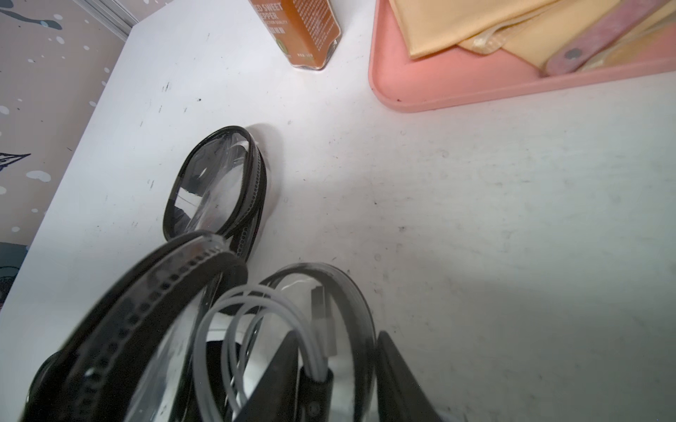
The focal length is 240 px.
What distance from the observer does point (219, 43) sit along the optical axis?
0.313 meters

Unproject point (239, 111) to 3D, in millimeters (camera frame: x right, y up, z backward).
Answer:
(-100, 95, -248)

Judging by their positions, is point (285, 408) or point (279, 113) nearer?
point (285, 408)

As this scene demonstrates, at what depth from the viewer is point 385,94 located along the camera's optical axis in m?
0.169

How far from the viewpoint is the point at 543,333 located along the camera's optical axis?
0.103 m

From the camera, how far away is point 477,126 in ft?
0.464

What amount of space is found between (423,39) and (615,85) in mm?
101

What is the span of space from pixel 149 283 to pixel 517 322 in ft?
0.469

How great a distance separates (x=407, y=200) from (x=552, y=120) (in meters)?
0.084

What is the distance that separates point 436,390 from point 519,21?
0.194 m

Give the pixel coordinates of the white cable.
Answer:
[256,290]

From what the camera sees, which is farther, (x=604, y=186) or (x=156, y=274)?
(x=604, y=186)

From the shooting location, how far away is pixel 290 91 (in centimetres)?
22.2

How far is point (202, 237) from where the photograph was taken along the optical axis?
8.1cm

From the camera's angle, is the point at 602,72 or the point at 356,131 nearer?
the point at 602,72

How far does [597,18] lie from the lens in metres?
0.125

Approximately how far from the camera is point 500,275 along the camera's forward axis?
115 mm

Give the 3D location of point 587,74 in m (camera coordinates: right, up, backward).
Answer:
(0.123, 0.061, -0.116)
